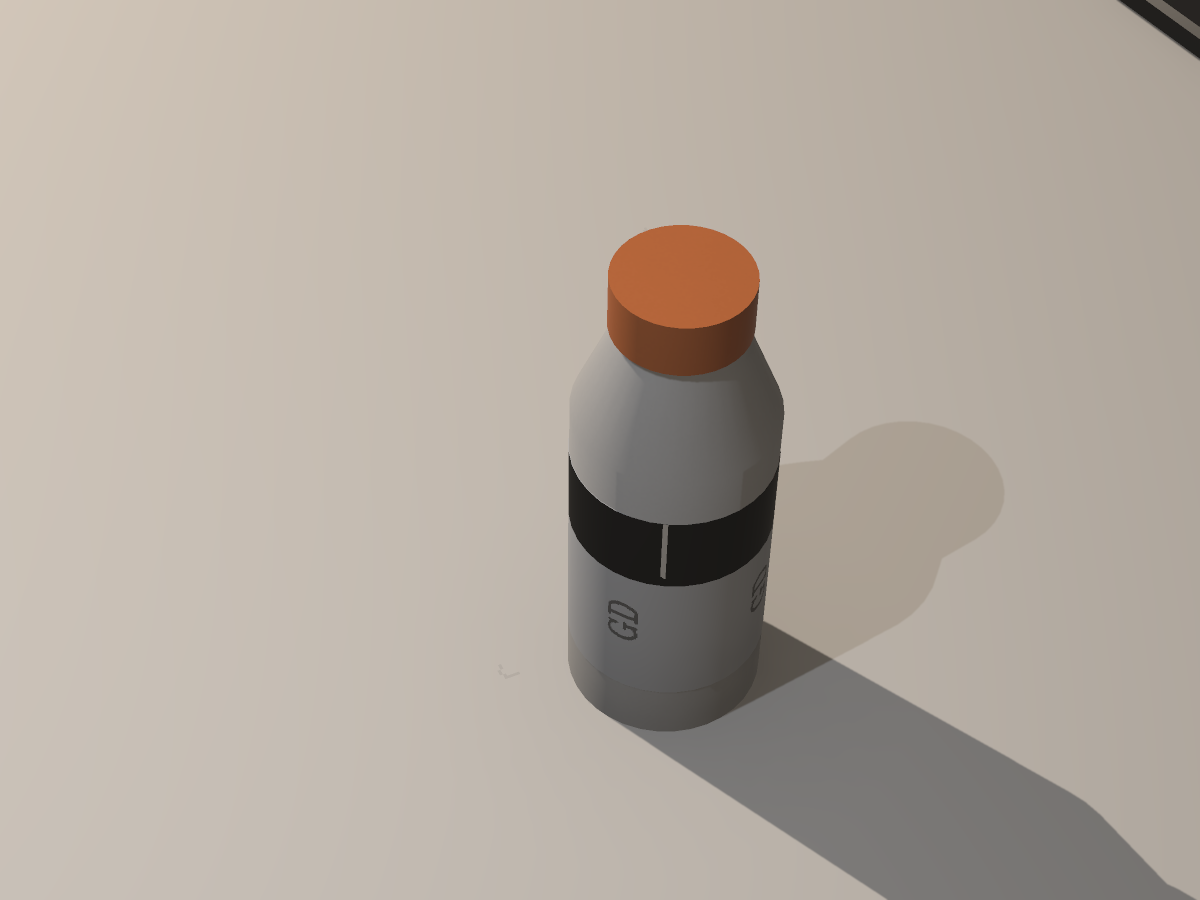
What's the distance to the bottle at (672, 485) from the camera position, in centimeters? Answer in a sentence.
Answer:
The bottle at (672, 485) sits about 46.8 cm away.
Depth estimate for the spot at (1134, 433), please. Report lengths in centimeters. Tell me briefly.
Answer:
About 59.6 cm.
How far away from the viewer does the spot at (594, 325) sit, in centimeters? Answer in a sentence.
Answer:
I'd estimate 62.0 cm.
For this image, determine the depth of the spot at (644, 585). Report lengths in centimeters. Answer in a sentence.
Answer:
It's about 49.2 cm away.
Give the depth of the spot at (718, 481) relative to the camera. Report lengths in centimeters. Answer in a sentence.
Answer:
That's 46.9 cm.
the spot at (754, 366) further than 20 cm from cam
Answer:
Yep.
